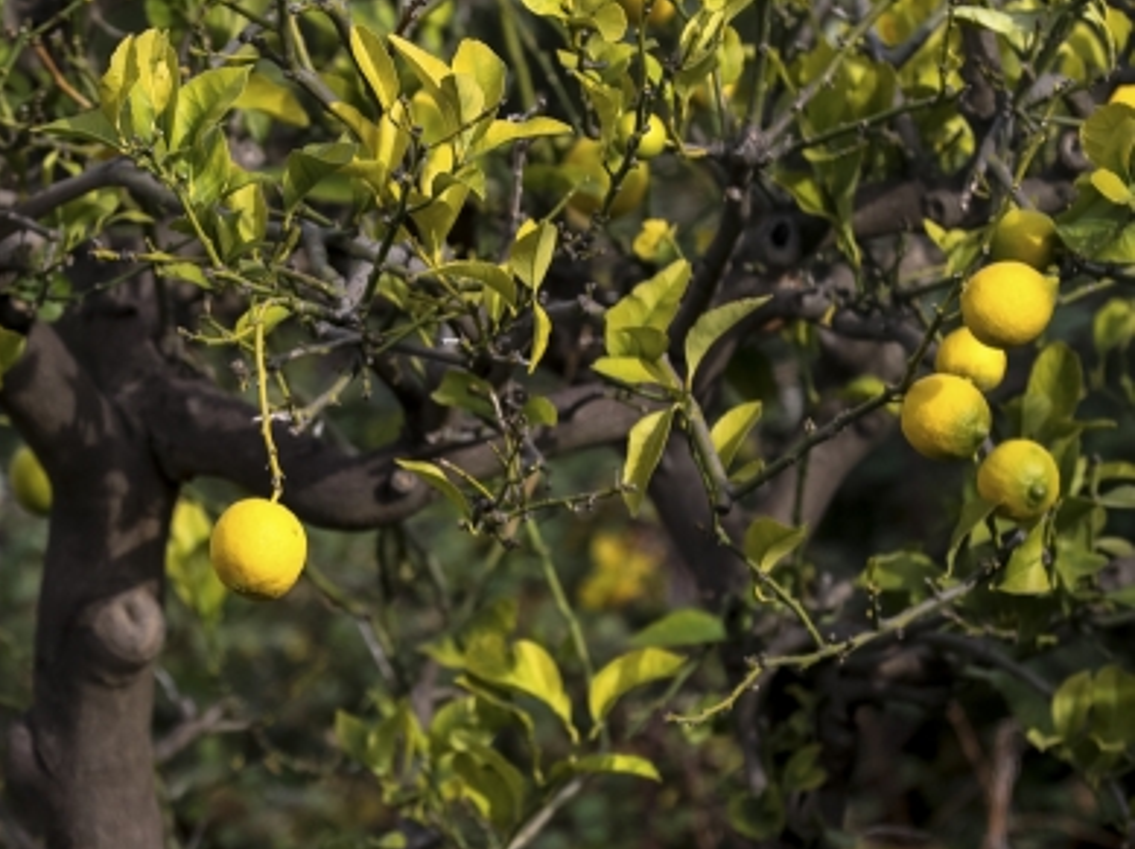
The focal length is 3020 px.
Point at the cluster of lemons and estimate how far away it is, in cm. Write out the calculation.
Pixel: (984, 366)
Endpoints: (978, 494), (1010, 211)
Span in the image = √((1010 - 978)² + (494 - 211)²) = 285 px
True span ≈ 18.2 cm
Depth = focal length × true span / span in the image = 3020 × 18.2 / 285 = 192.9 cm
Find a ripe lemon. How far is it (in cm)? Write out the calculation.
Pixel: (258, 549)
Endpoints: (243, 500), (272, 599)
Span in the image = √((272 - 243)² + (599 - 500)²) = 103 px
True span ≈ 6.2 cm
Depth = focal length × true span / span in the image = 3020 × 6.2 / 103 = 181.8 cm
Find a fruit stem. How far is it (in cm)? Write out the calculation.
Pixel: (264, 404)
Endpoints: (255, 307), (275, 500)
Span in the image = √((275 - 255)² + (500 - 307)²) = 194 px
True span ≈ 11.5 cm
Depth = focal length × true span / span in the image = 3020 × 11.5 / 194 = 179.0 cm
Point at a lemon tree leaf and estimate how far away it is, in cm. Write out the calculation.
Pixel: (646, 453)
Endpoints: (631, 514), (663, 409)
Span in the image = √((663 - 631)² + (514 - 409)²) = 110 px
True span ≈ 6.9 cm
Depth = focal length × true span / span in the image = 3020 × 6.9 / 110 = 189.4 cm
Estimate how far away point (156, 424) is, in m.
2.301
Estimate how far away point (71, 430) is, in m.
2.255
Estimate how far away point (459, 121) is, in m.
1.806
